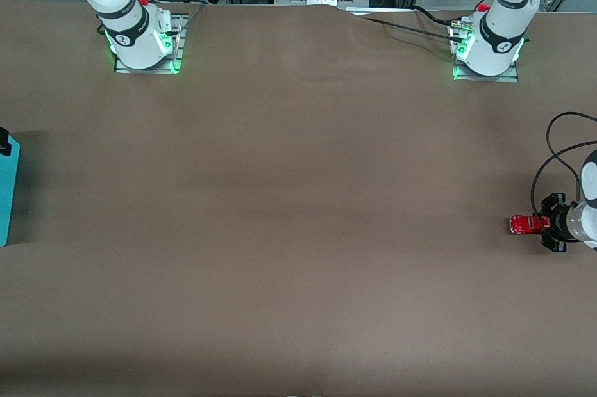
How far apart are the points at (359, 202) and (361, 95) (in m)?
0.330
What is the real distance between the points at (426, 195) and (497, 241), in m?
0.214
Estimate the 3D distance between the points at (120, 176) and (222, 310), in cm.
47.4
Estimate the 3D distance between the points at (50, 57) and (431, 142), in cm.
116.3
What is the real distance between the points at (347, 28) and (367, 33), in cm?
6.0
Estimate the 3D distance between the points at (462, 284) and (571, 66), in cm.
76.6
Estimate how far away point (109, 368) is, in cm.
98.4
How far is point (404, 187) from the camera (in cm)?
113.5
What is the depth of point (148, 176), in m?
1.142
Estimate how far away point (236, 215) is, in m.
1.107
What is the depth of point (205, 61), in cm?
126.2
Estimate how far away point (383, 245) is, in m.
1.083
